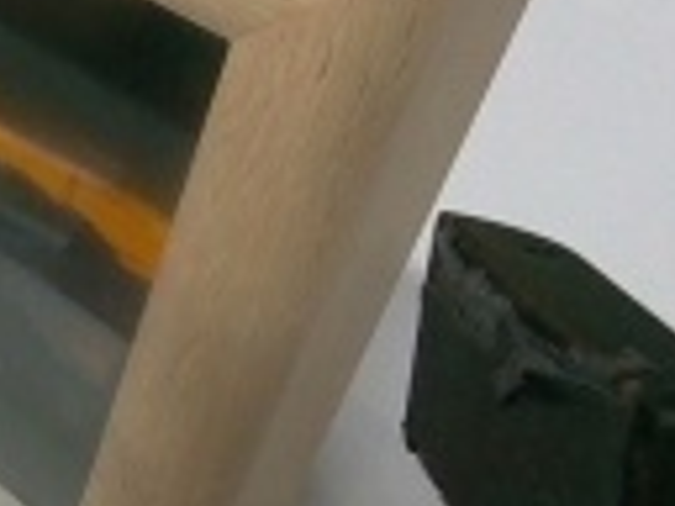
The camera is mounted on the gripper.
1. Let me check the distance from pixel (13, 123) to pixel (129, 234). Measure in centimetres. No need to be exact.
My estimate is 2 centimetres.
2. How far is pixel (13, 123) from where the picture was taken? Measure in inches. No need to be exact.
4 inches or so.
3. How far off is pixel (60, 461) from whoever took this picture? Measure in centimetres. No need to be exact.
13 centimetres.
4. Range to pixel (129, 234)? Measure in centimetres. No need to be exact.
Roughly 11 centimetres.
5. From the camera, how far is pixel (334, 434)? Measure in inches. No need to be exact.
Approximately 8 inches.
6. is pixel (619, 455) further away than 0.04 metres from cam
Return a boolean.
True
